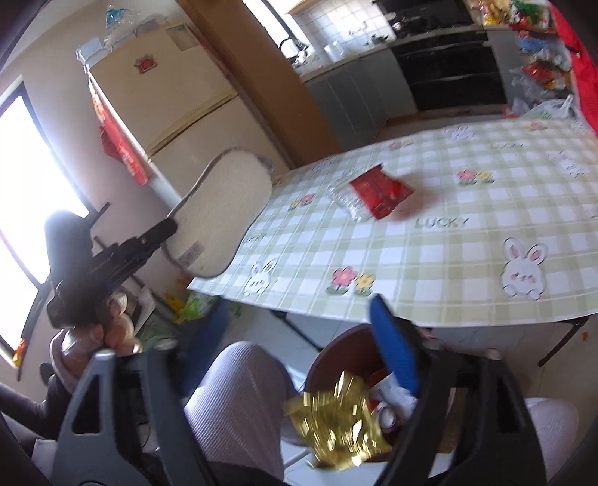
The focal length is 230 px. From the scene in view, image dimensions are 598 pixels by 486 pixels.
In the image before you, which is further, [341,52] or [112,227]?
[341,52]

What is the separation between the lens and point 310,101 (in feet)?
3.436

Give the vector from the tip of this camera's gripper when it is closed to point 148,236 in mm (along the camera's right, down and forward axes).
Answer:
(-152, -39, 66)

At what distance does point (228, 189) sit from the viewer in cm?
24.7

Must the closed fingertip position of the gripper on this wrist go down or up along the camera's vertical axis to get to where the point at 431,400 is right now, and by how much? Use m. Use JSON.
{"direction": "down", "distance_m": 0.019}

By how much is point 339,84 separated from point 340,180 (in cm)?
125.4

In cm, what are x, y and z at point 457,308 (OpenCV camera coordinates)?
(19.0, 8.4, 22.0)

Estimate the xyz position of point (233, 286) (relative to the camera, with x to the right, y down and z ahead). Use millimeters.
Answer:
(-156, 111, 514)

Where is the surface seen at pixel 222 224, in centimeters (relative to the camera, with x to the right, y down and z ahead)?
(-8.6, -1.7, 24.8)

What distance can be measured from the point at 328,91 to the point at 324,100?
106mm

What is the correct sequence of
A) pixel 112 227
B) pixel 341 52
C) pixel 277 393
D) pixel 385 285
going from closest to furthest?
pixel 385 285
pixel 277 393
pixel 112 227
pixel 341 52

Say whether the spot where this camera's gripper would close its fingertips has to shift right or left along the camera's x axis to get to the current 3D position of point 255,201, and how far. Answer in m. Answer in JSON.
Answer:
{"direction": "left", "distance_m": 0.053}

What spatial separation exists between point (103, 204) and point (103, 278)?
1.209 meters

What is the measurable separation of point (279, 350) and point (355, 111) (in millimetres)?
1647

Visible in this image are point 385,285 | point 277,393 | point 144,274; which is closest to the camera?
point 385,285

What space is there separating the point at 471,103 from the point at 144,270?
2.772 metres

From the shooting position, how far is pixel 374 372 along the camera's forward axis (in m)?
0.439

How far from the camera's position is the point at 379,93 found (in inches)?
69.29

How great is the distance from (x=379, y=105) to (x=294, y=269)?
2.030 metres

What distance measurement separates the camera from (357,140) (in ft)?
5.066

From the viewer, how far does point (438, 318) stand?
0.748ft

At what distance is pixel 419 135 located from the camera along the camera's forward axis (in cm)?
56.2

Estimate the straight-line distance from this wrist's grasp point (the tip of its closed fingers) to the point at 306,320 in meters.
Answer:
0.884

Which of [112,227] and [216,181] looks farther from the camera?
[112,227]

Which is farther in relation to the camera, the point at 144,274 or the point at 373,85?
the point at 373,85

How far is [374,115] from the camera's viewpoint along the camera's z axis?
1734mm

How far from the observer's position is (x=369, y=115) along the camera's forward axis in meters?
1.665
